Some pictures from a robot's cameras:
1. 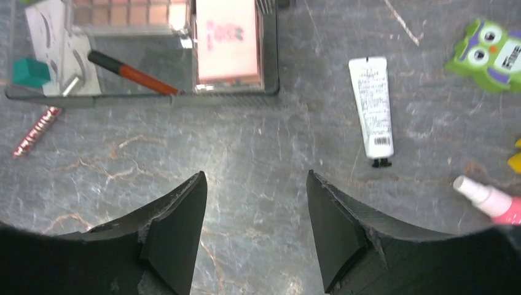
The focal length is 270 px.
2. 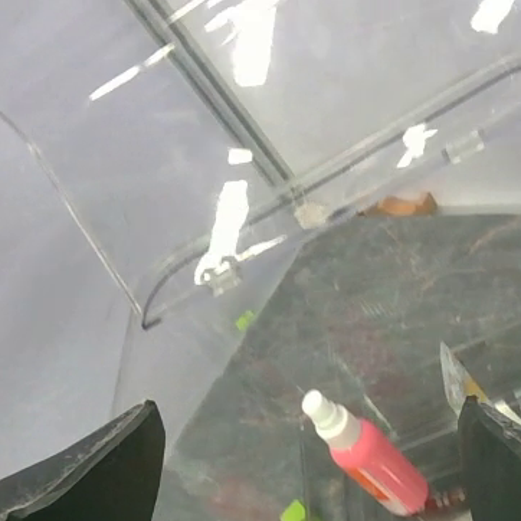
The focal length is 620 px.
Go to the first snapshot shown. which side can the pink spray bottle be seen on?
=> right
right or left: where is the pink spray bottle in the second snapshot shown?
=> right
